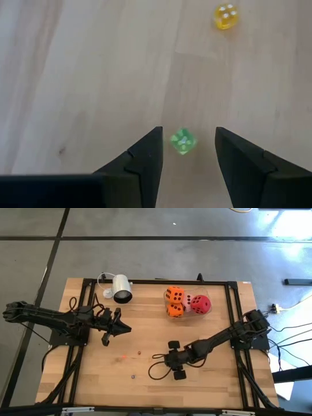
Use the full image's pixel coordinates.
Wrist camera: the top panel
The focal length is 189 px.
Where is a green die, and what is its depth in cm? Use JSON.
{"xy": [182, 142], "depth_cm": 12.5}
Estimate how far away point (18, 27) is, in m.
0.145
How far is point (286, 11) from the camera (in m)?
0.152
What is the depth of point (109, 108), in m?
0.136
